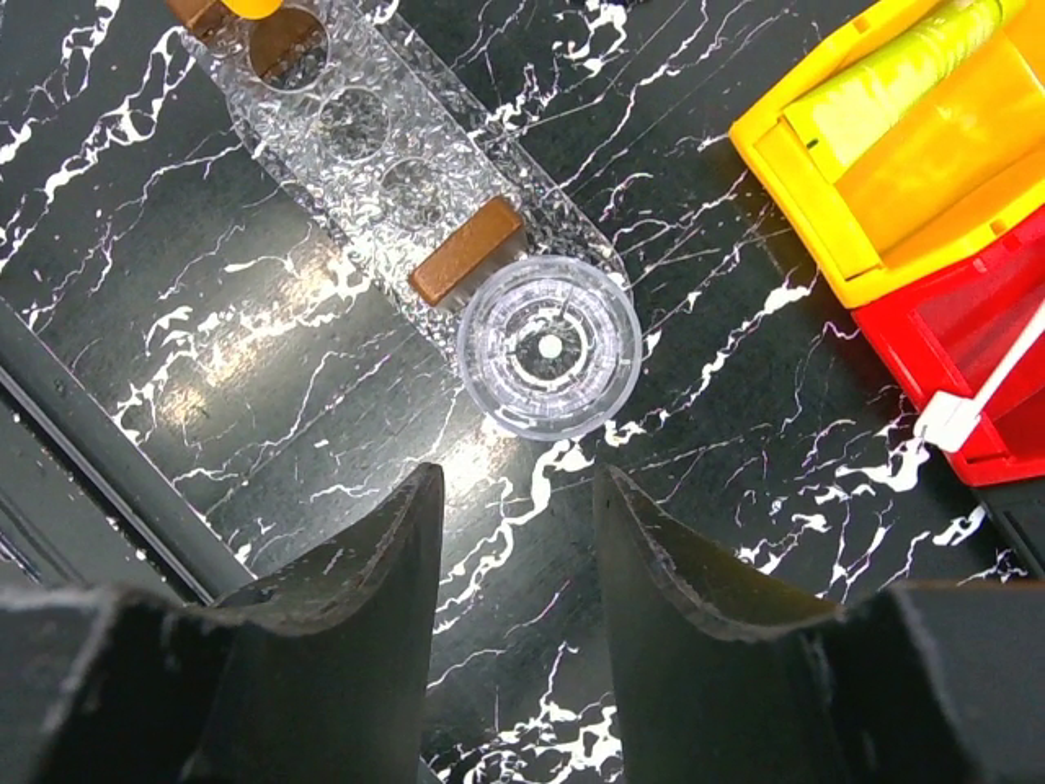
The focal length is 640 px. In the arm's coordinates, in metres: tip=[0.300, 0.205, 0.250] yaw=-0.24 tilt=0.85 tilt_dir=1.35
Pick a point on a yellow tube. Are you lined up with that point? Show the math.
Yellow tube: pixel (843, 115)
Going straight down, the gripper lands at: (533, 433)
Offset right in the picture ≈ 0.161 m
Offset up in the picture ≈ 0.159 m
Picture right, in the arm's axes = (cos(yaw), sin(yaw)) = (cos(-0.24), sin(-0.24)) = (0.971, -0.238)
Picture up, in the arm's axes = (-sin(yaw), cos(yaw)) = (0.238, 0.971)
Move = offset right · picture right + offset up · picture up = 0.161 · (0.971, -0.238) + 0.159 · (0.238, 0.971) = (0.194, 0.116) m
Goal = tip + move = (0.300, 0.205) + (0.194, 0.116) = (0.494, 0.321) m
Length of the move = √(0.194² + 0.116²) = 0.226 m
Lined up (within 0.02 m)? 0.226 ≥ 0.02, so no
